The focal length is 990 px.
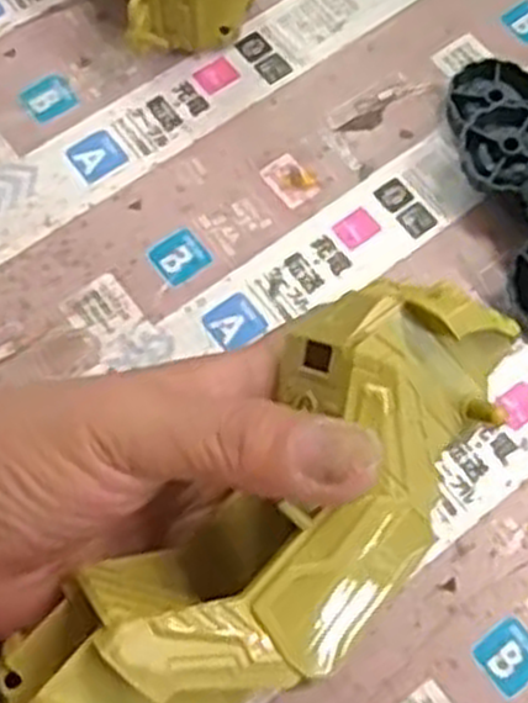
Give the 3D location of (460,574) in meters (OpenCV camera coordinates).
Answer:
(0.069, 0.077, 0.343)

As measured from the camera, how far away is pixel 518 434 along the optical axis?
1.178 ft

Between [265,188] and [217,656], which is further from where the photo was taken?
[265,188]

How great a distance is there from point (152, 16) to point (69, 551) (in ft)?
0.766

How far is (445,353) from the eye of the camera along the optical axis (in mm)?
266

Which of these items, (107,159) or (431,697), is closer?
(431,697)

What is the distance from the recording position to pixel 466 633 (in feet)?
1.100

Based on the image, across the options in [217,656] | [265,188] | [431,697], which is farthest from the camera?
[265,188]

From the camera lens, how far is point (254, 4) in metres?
0.437

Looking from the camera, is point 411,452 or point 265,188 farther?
point 265,188

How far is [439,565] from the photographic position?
345mm

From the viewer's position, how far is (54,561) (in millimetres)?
270

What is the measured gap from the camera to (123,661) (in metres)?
0.230

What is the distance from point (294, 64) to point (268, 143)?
0.044 m

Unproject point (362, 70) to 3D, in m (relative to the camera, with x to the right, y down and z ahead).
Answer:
(0.043, -0.123, 0.423)

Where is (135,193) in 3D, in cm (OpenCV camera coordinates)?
(-5.2, -6.5, 40.7)

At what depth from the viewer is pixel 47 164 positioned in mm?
415

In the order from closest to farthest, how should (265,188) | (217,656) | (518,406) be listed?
(217,656) → (518,406) → (265,188)

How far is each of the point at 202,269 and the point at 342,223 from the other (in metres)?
0.059

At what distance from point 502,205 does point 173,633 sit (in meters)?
0.237

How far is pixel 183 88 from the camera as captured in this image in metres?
0.425

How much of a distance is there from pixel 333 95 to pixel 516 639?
0.759ft

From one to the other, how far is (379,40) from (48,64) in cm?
14.5
